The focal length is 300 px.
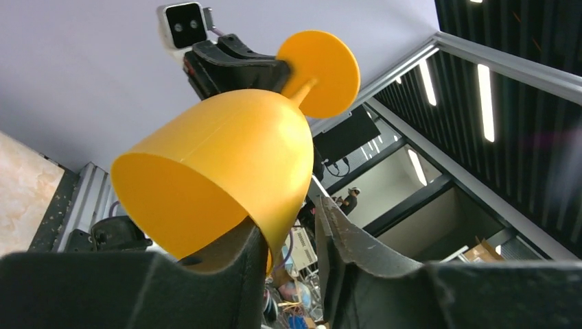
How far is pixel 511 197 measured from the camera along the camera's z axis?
295.2cm

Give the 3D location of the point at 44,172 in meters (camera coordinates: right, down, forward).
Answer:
(-0.502, 0.016, 0.586)

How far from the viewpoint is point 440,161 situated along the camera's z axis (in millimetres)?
3656

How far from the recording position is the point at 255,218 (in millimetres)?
108

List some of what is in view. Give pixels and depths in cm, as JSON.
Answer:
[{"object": "bowl", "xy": [234, 154], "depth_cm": 11.3}]

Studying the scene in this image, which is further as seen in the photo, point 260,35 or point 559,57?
point 559,57

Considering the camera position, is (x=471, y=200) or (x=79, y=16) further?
(x=471, y=200)

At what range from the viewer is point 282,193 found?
0.122m

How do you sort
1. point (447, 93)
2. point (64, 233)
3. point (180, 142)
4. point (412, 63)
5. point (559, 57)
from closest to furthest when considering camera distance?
point (180, 142)
point (64, 233)
point (412, 63)
point (559, 57)
point (447, 93)

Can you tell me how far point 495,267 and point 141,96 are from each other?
75.7 centimetres

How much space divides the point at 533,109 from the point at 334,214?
2.618m

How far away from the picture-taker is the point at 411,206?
3.667 metres

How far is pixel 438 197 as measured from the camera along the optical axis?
3646 mm

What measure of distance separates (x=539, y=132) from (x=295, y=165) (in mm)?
2714

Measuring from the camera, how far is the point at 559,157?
7.016 feet

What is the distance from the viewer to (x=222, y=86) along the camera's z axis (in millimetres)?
295

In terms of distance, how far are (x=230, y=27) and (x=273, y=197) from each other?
0.628 meters

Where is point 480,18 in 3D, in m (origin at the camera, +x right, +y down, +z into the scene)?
(1.274, -1.010, 2.019)
